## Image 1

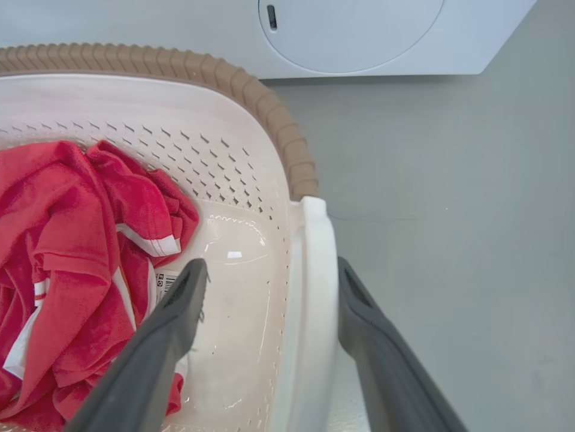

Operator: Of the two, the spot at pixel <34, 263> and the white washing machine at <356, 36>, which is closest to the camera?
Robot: the spot at pixel <34, 263>
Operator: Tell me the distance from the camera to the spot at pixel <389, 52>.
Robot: 229 millimetres
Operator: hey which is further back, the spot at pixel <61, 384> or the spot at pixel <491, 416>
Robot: the spot at pixel <491, 416>
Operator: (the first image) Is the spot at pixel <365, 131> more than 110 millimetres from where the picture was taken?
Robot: yes
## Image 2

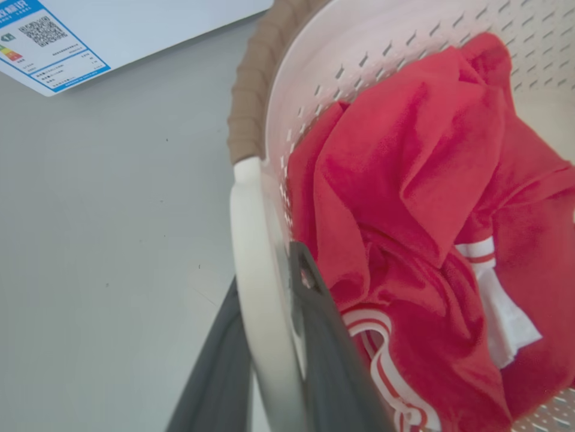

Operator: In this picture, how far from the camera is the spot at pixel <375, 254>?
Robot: 158 millimetres
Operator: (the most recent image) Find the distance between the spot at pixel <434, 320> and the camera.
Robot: 148 millimetres
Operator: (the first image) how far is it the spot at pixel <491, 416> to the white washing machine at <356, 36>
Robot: 278 millimetres
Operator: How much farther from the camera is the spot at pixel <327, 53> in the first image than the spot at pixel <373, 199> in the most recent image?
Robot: 73 millimetres
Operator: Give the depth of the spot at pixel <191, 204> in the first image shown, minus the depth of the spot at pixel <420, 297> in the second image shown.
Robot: 85 millimetres
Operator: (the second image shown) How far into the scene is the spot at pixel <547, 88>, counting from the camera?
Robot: 199 millimetres
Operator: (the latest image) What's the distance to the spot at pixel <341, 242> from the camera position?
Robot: 142 millimetres
